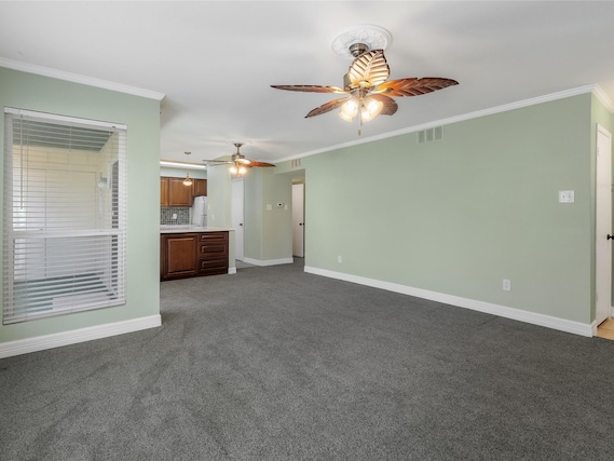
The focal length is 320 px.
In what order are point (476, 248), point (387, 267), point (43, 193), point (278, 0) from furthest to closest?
point (387, 267)
point (476, 248)
point (43, 193)
point (278, 0)

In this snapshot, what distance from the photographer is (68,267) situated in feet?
9.91

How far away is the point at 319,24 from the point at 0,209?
294 cm

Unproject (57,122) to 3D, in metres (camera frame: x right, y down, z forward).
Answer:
(-2.26, -0.98, 2.98)

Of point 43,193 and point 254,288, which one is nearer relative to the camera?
point 43,193

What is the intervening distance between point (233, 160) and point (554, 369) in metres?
5.06

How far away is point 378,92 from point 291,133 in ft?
9.48

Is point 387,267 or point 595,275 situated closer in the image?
point 595,275

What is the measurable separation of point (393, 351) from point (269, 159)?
18.1 feet

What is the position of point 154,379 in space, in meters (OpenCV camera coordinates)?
(-1.11, 1.09, 2.40)

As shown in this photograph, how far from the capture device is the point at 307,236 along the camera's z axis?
22.2 ft

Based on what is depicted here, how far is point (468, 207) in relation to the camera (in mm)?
4124

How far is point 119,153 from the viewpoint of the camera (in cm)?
326

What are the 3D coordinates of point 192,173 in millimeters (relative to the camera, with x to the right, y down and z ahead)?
(-3236, -1622, 9256)

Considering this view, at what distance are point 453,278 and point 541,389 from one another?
2.13m

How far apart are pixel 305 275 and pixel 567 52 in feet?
16.1

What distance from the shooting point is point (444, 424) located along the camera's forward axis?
6.12 feet

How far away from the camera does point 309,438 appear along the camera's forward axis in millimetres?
1762

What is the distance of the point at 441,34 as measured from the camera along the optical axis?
228cm

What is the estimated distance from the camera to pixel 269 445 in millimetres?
1713

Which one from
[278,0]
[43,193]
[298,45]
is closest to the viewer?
[278,0]

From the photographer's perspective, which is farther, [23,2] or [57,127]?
[57,127]

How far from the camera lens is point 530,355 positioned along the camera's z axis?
109 inches
